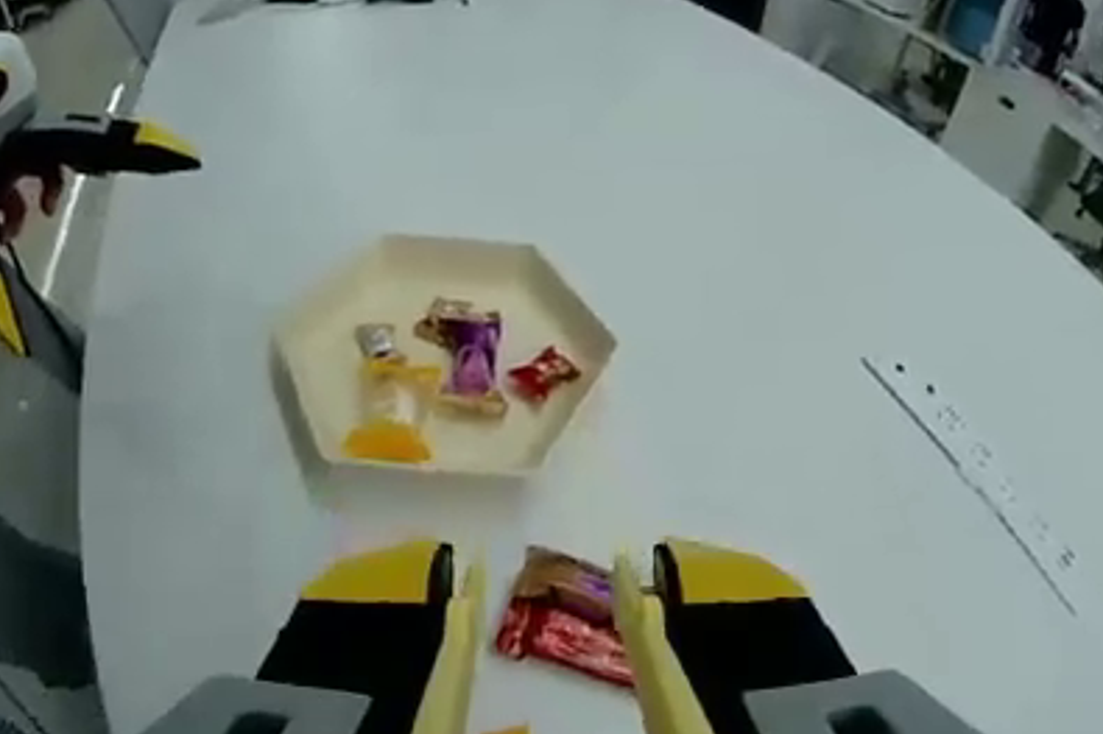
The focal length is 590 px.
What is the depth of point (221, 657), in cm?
21.9
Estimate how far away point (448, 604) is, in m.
0.080
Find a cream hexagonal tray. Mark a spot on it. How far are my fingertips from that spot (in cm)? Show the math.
Where the fingertips would meet: at (608, 528), depth: about 12.8 cm
Cream hexagonal tray: at (392, 280), depth: about 42.9 cm
Ahead = object depth - fingertip depth = 42.9 - 12.8 = 30.1 cm
Right of the fingertips: about -13.6 cm
Down from the fingertips: about -6.1 cm
Total distance = sqrt(ahead^2 + right^2 + down^2) = sqrt(30.1^2 + (-13.6)^2 + (-6.1)^2) = 33.6 cm
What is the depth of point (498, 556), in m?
0.292
